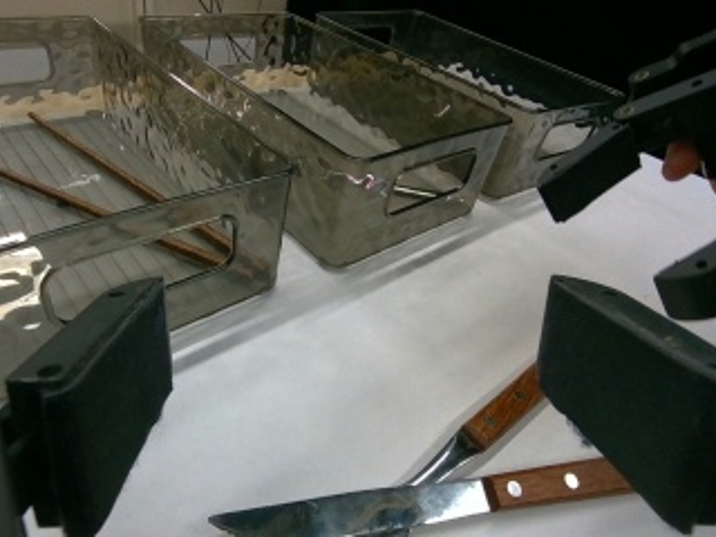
**Now determine: the fork handle at (506,406) or the knife at (347,511), which is farther from the camera?**
The fork handle

**Compared with point (70,309), is point (649,283) closer to the camera?**
No

**Which of point (144,240) or point (54,459) is the shorter distance from the camera?**
Point (54,459)

**How far is point (70,195) from where the picture was taken, in cm?**
28.6 cm

**how far is it point (70,309) to the knife at (347,511)
(in cm)**
16.2 cm

**Of the two, point (665,186) and point (526,426), which one is farther back?**
Point (665,186)

